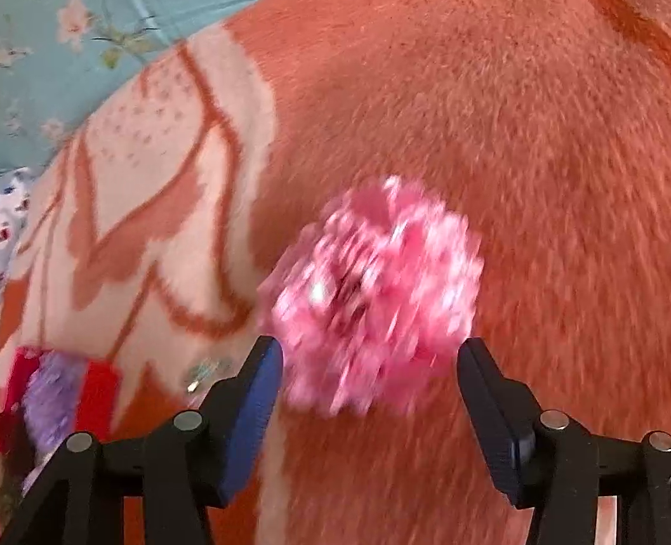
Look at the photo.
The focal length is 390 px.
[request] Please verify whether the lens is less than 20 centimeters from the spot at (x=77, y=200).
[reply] No
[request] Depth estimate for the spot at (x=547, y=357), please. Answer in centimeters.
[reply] I'd estimate 11.4 centimeters.
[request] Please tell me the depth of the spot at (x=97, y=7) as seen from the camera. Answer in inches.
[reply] That's 10.9 inches.
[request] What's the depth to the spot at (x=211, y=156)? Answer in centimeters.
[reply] 29.0 centimeters.
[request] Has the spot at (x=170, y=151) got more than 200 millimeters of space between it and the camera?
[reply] Yes
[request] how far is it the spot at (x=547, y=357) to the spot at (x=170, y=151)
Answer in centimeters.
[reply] roughly 32.5 centimeters
